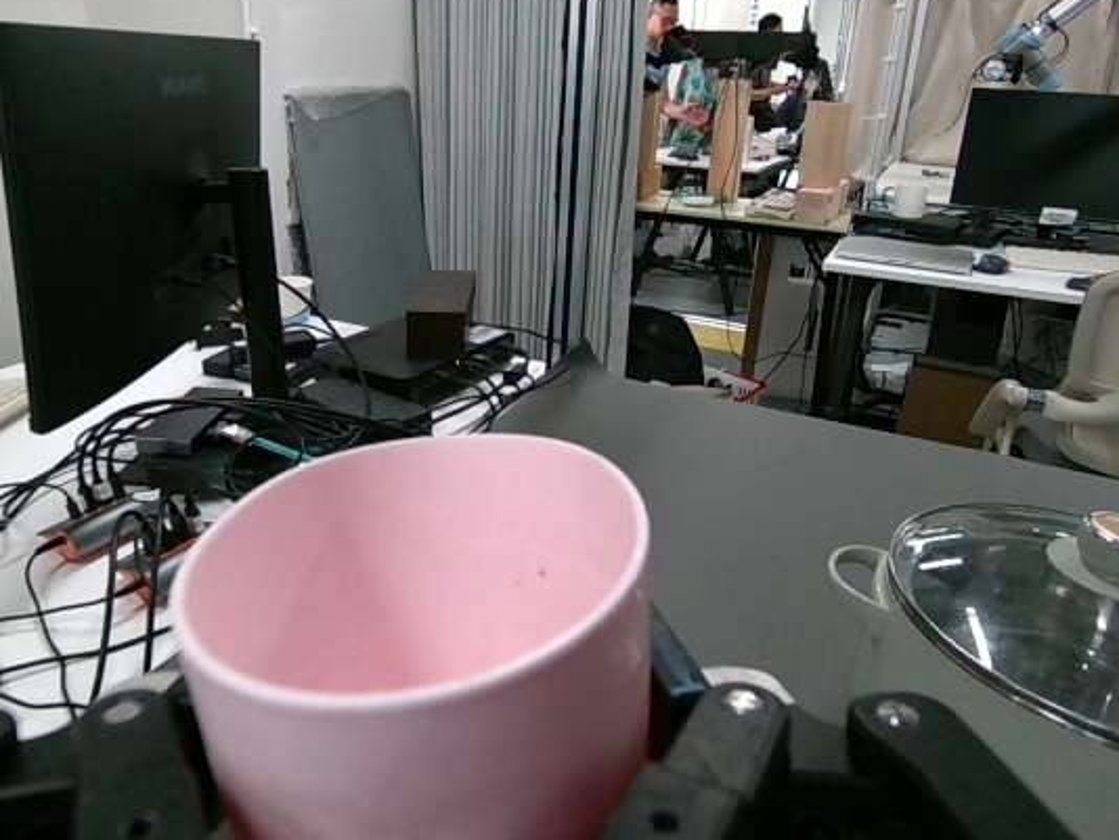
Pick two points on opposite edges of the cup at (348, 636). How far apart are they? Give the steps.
Physical size: about 5.9 cm
Edges: (177, 636), (650, 636)
Size in pixels = 650 - 177 = 473 px
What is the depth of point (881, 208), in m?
2.39
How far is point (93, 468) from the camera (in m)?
0.82
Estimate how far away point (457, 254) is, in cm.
261.6
